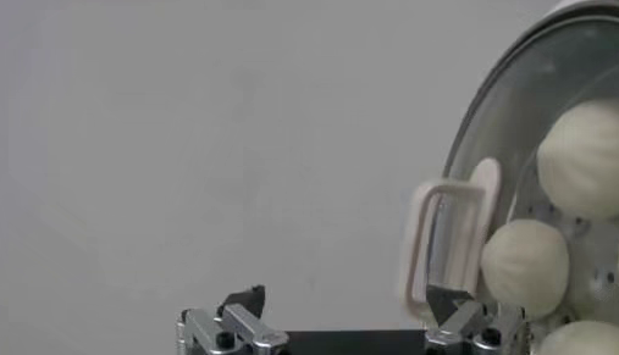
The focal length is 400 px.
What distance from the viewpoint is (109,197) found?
54.8 centimetres

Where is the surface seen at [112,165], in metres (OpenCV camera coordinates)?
(-0.265, -0.016, 0.552)

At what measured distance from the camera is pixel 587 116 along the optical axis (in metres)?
0.24

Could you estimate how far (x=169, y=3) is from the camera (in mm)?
570

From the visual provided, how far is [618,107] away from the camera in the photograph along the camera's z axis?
23.2 centimetres

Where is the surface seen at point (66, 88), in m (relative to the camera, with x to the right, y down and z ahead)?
(-0.328, -0.120, 0.559)

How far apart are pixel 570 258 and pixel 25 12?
699mm

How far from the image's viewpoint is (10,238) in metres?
0.54

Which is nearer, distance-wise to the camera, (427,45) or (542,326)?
(542,326)

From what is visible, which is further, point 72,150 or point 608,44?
point 72,150

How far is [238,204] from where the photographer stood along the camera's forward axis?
0.55 metres

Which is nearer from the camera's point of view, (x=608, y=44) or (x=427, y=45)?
(x=608, y=44)

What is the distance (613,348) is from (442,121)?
40.5cm

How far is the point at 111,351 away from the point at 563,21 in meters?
0.61

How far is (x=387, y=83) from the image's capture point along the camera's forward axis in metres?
0.57

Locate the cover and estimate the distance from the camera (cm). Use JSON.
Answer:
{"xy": [614, 204], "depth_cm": 23.0}

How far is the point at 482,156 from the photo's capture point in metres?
0.35

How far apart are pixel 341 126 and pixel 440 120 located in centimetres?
14.2
